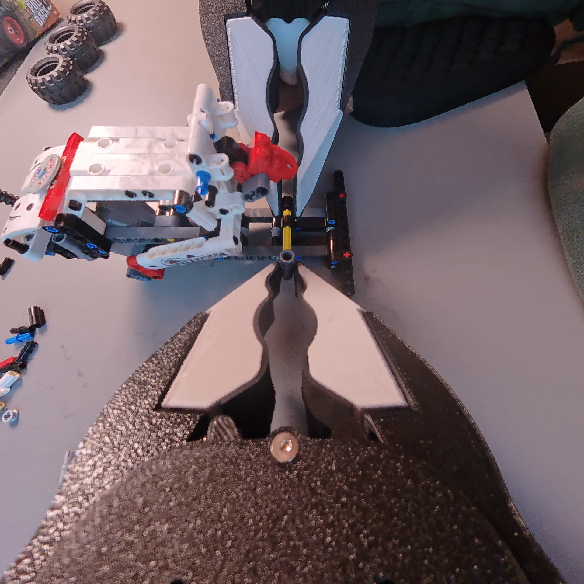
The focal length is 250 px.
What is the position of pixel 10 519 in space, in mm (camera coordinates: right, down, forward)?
(-168, 136, 146)

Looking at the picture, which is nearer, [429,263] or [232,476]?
[232,476]

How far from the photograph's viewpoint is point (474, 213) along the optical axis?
17.6cm

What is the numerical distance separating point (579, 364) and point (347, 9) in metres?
0.229

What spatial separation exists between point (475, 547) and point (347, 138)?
0.819ft

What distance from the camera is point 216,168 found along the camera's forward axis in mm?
107

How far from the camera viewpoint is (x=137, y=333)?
178 millimetres

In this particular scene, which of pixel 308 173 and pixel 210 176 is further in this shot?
pixel 308 173

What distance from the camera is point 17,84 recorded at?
1.037 feet

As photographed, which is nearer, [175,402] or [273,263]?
[175,402]

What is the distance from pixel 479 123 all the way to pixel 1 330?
1.375 feet

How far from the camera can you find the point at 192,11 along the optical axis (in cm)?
32.1

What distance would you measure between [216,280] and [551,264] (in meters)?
0.226

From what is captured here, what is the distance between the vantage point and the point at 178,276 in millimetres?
190

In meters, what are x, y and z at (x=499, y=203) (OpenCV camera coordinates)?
(0.150, -0.064, 0.176)

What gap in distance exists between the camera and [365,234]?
182 millimetres

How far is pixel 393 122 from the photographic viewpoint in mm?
209
